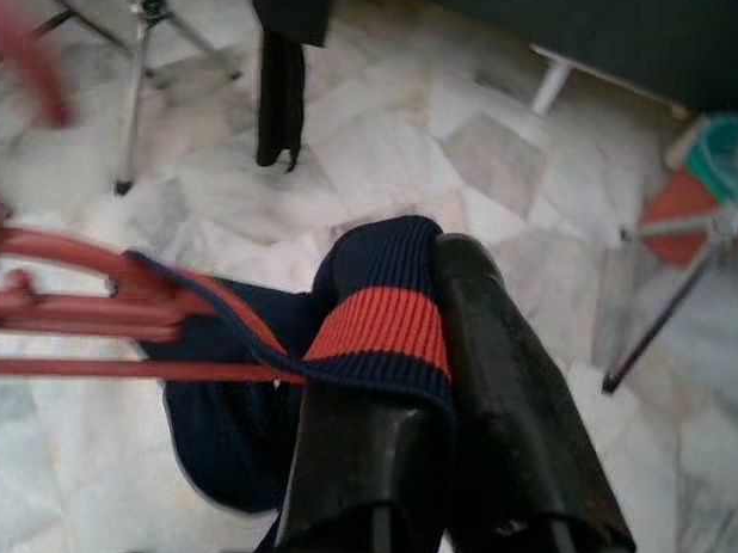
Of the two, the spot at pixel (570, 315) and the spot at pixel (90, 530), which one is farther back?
the spot at pixel (570, 315)

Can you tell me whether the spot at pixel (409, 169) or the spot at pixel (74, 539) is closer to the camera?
the spot at pixel (74, 539)

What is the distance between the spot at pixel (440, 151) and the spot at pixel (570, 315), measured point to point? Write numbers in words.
five hundred eleven millimetres

